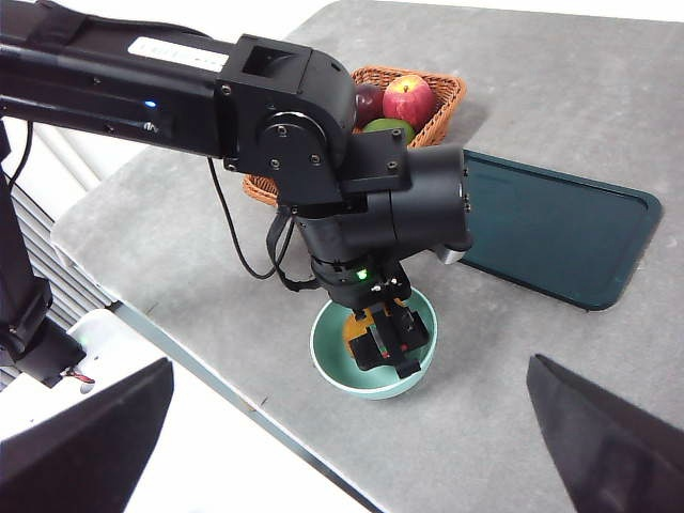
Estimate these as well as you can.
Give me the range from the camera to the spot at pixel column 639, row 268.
Close to 0.478 m.
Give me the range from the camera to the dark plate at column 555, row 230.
Close to 0.528 m.
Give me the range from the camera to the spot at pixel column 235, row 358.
Close to 0.535 m.
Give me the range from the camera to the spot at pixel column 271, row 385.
Close to 0.503 m.
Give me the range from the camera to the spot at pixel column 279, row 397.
Close to 0.492 m.
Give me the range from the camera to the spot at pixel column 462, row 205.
Close to 0.295 m.
